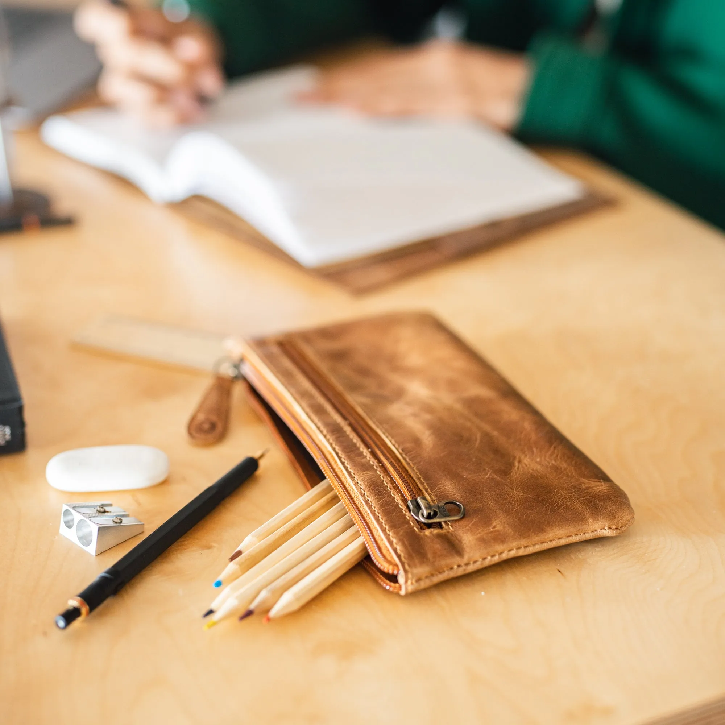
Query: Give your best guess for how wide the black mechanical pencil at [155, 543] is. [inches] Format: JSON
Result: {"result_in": 0.3}
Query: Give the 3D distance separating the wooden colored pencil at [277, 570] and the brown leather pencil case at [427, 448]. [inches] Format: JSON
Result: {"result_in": 3.3}
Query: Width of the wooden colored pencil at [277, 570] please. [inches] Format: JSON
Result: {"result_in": 0.3}
